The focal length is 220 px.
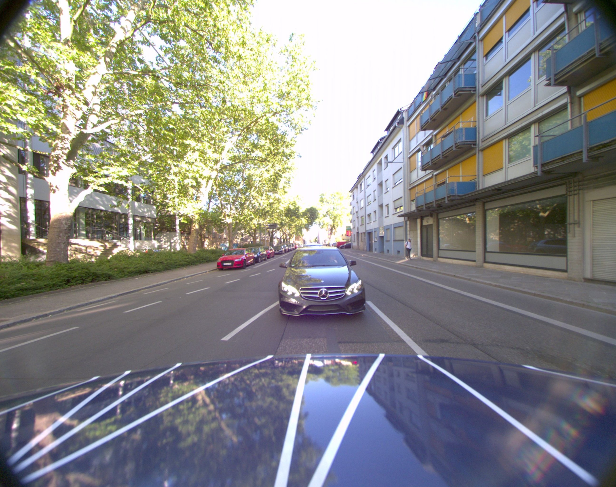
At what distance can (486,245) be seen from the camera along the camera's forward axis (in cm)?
1085

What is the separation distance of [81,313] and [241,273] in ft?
23.9

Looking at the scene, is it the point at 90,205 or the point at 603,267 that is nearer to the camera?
the point at 603,267

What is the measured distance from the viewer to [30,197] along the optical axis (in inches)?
653

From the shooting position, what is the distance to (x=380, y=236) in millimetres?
27621

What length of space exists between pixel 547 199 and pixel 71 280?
57.9ft

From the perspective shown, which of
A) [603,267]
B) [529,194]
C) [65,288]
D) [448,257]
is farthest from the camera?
[448,257]

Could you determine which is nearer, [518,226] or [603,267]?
[603,267]

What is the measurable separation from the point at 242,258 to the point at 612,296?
1545cm

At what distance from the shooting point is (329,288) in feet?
14.0

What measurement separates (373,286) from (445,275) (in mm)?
4582

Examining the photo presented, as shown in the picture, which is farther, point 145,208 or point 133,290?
point 145,208

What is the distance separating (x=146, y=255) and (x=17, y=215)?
6983 mm

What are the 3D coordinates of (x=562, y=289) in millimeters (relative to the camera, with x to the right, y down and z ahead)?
(7987, 1361, 6818)

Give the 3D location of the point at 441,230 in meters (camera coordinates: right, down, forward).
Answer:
(9.11, -1.06, 14.89)

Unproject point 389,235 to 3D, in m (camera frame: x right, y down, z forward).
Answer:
(9.13, -1.17, 24.75)

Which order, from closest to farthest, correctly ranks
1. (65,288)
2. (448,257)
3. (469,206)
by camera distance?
(65,288)
(469,206)
(448,257)

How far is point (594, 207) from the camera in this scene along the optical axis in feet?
21.9

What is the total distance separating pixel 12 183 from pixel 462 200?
80.5 ft

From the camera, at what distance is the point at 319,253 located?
6142 millimetres

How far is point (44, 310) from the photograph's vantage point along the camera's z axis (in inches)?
239

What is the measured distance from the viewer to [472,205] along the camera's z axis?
38.0ft

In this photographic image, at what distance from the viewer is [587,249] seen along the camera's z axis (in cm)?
689
